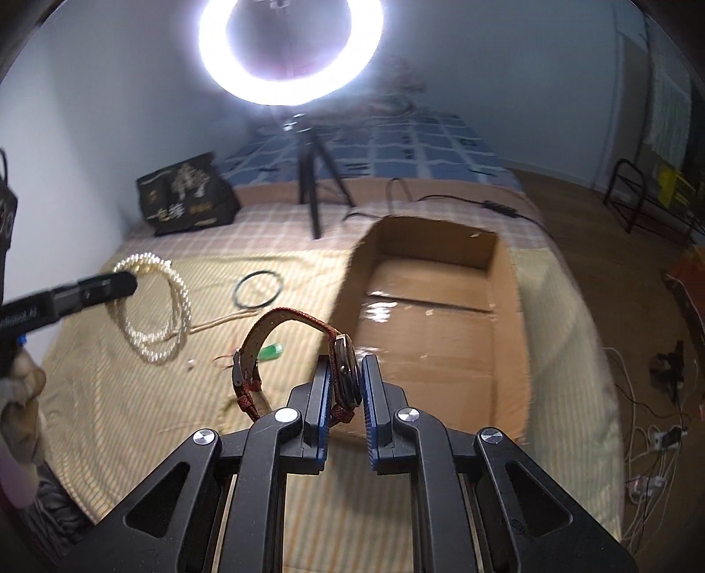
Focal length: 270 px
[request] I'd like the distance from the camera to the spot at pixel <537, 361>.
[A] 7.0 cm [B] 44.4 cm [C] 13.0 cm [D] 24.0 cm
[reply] [D] 24.0 cm
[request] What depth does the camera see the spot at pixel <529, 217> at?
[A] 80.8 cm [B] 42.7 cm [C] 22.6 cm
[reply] [B] 42.7 cm
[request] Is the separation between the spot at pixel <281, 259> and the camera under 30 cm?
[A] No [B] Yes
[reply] [A] No
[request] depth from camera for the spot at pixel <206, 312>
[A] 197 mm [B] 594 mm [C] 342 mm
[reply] [C] 342 mm
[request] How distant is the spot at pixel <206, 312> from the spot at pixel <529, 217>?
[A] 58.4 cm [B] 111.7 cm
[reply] [A] 58.4 cm
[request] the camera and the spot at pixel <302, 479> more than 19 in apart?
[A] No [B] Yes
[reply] [A] No
